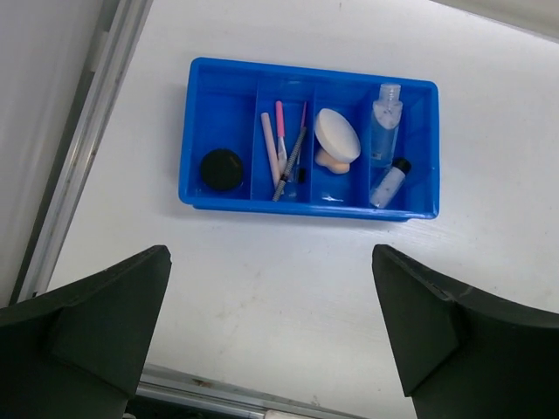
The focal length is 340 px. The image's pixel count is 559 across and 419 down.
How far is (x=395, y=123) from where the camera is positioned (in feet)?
1.581

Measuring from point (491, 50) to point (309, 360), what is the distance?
611mm

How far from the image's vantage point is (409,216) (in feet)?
1.508

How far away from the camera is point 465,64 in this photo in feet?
1.928

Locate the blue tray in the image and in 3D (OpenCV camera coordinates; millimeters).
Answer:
[306,209], at (31, -7, 445)

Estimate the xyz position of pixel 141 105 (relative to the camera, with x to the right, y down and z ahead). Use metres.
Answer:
(-0.217, -0.169, 0.526)

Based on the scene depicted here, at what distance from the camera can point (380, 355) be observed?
514 mm

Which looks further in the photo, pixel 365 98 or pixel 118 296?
pixel 365 98

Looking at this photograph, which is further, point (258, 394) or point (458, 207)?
point (458, 207)

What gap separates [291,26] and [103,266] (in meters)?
0.481

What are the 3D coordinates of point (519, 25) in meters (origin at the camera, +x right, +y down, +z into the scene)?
(0.424, -0.338, 0.605)

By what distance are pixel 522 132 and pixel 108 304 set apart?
692 millimetres

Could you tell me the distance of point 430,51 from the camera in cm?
58.4

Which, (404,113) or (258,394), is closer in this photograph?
(258,394)

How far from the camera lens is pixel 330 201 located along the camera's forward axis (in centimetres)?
53.0

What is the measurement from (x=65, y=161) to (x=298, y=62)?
403 millimetres

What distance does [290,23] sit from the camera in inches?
22.27

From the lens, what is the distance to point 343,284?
52.2 centimetres
